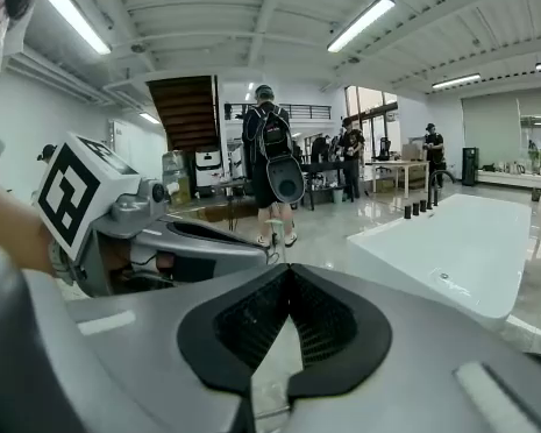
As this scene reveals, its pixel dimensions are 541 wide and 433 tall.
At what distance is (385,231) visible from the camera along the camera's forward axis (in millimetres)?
819

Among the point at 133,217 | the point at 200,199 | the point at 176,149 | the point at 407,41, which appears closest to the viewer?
the point at 133,217

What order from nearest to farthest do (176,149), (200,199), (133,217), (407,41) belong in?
(133,217) → (407,41) → (200,199) → (176,149)

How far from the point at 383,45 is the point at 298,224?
3.04 m

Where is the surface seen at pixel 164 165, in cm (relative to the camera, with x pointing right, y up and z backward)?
(-227.9, 99.6, -339.0)

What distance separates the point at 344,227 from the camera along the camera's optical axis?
2206 millimetres

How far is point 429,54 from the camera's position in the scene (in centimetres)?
148.7

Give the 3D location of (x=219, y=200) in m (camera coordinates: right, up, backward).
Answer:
(-0.928, 0.269, -3.140)

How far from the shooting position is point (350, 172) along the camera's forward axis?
3.02 m

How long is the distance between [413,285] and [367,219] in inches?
82.48

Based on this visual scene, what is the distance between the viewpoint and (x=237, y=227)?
8.725ft

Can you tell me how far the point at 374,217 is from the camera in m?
2.37

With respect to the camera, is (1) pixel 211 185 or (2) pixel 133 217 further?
(1) pixel 211 185

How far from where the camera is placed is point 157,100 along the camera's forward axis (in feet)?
9.19

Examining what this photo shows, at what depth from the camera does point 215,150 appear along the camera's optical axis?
11.302 feet

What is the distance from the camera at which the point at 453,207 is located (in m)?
0.89

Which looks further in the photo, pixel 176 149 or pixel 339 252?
pixel 176 149

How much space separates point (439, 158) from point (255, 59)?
4.23 m

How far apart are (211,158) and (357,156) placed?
2.94m

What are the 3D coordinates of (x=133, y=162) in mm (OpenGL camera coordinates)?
(-3910, 1350, -4195)

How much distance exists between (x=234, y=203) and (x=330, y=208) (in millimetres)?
1712

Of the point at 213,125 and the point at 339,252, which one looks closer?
the point at 339,252

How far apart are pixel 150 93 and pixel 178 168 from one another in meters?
1.62
